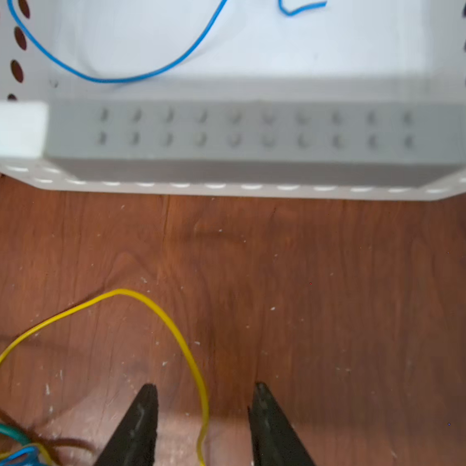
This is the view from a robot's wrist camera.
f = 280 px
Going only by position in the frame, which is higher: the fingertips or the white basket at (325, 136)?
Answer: the white basket at (325, 136)
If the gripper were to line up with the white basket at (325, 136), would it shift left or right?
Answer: right
